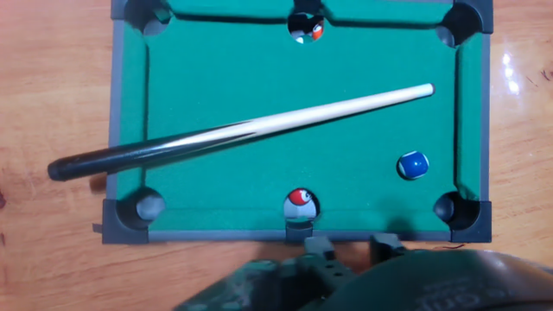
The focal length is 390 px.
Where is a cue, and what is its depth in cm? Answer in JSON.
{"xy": [112, 160], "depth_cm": 32.2}
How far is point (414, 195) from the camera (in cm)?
37.6
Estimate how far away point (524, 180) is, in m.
0.442
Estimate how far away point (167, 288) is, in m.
0.413
